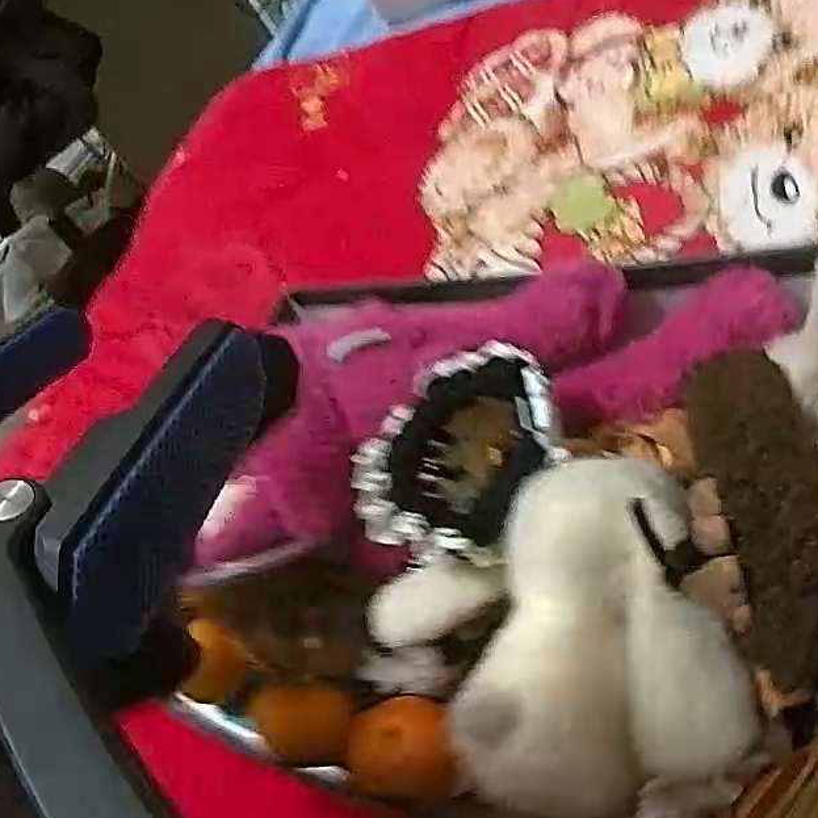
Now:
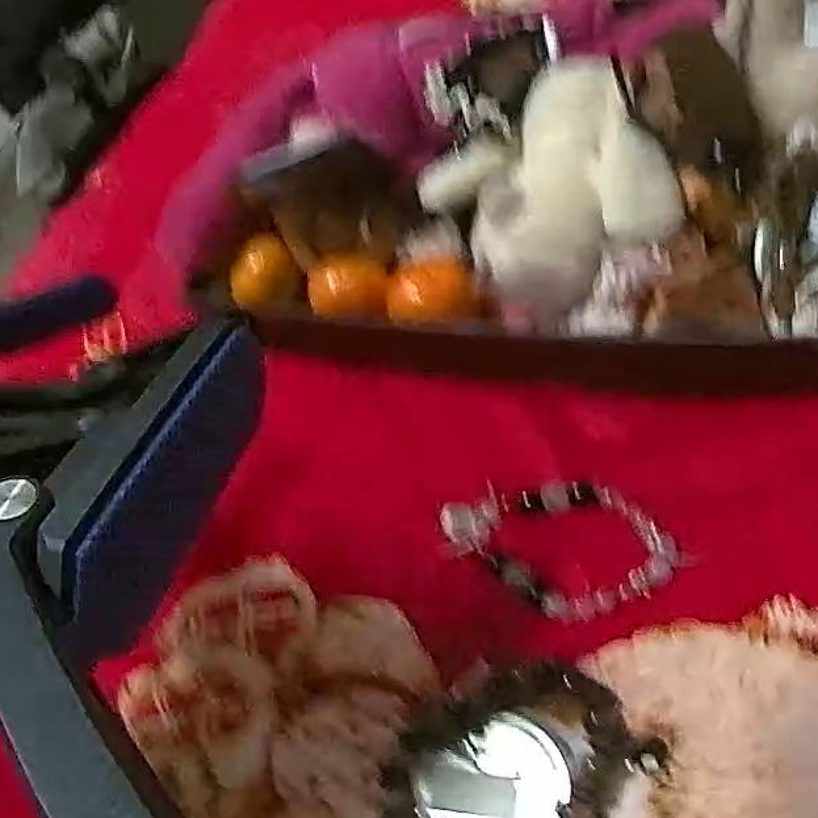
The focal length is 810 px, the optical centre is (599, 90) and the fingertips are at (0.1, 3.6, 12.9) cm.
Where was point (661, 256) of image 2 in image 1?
[725, 786]
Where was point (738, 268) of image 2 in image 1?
out of view
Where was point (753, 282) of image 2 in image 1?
out of view
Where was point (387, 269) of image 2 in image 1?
[347, 700]
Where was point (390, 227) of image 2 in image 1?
[346, 644]
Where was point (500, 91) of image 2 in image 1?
[475, 469]
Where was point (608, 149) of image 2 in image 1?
[639, 633]
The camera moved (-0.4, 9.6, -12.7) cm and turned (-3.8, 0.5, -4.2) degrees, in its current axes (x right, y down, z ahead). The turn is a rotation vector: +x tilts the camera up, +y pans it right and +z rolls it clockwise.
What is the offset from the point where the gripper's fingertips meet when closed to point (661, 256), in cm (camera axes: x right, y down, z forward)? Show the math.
Same point in image 1: (725, 786)
Lens distortion: too large to triangulate
Depth ~ 27.2 cm
Right of the camera = (x - centre x) * depth / focal length = (661 - 599) * 27.2 / 810 = 2.1 cm
Down from the camera = (y - centre y) * depth / focal length = (256 - 90) * 27.2 / 810 = 5.6 cm
From the fingertips = (right, down, depth) - fingertips = (2.1, 5.6, 27.2) - (0.1, 3.6, 12.9) = (2.0, 2.0, 14.3) cm
Between the fingers? no
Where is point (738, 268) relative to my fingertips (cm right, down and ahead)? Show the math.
Same point in image 1: out of view, so can't triangulate
Depth ~ 26.9 cm
Right of the camera ~ 4.7 cm
Down from the camera ~ 6.1 cm
From the fingertips = (right, down, depth) - fingertips = (4.7, 6.1, 26.9) - (0.1, 3.6, 12.9) = (4.6, 2.5, 14.0) cm
Between the fingers? no
